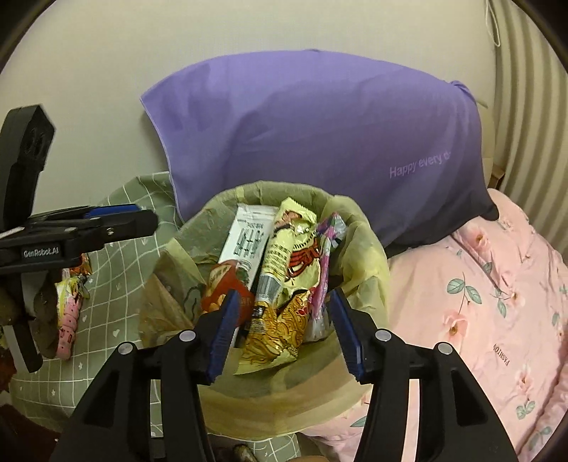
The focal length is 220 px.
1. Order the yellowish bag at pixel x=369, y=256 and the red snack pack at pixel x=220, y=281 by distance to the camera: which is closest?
The yellowish bag.
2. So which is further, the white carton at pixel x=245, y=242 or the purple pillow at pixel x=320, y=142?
The purple pillow.
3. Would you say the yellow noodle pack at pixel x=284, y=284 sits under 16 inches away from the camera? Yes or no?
Yes.
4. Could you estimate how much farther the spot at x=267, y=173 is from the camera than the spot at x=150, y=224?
8.2 inches.
